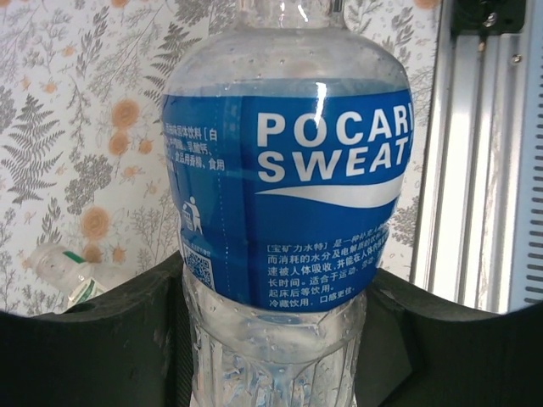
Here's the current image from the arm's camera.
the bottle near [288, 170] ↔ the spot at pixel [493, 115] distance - 0.38 meters
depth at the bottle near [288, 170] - 0.06 meters
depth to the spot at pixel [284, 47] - 0.07 meters
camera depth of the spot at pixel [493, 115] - 0.35 meters
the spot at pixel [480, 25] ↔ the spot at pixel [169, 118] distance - 0.42 meters
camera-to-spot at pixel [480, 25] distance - 0.36 meters
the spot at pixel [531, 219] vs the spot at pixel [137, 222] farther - The spot at pixel [137, 222]
